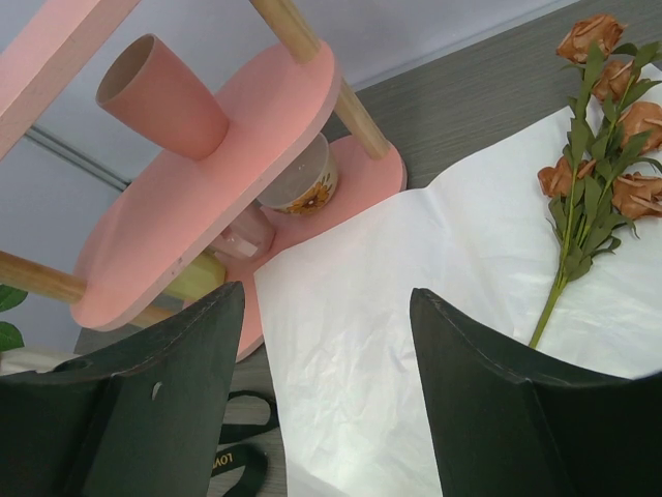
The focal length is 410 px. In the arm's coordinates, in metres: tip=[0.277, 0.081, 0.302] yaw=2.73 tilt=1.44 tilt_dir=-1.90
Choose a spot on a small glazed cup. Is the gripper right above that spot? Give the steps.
Small glazed cup: pixel (150, 90)
Spot straight below the gripper: (497, 410)
Gap right in the image ≈ -0.174 m
Gap up in the image ≈ 0.229 m
Image right, in the arm's axes = (cos(yaw), sin(yaw)) = (cos(2.73), sin(2.73)) = (-0.916, 0.400)
Image up, in the arm's axes = (-sin(yaw), cos(yaw)) = (-0.400, -0.916)
Move = gap right × image right + gap up × image up = -0.174 × (-0.916, 0.400) + 0.229 × (-0.400, -0.916) = (0.068, -0.279) m
New position = tip + move = (0.277, 0.081) + (0.068, -0.279) = (0.345, -0.198) m
Length of the move = √(0.068² + (-0.279)²) = 0.287 m
Lined up (within 0.02 m)? 0.287 ≥ 0.02, so no
